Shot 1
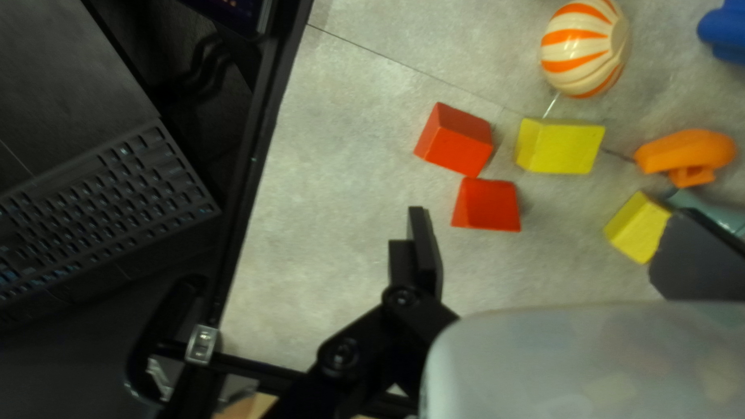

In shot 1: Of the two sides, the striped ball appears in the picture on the right.
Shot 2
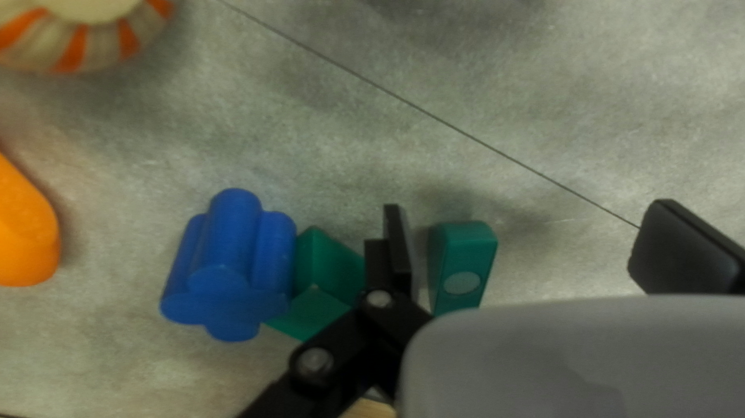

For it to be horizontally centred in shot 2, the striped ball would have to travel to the right.
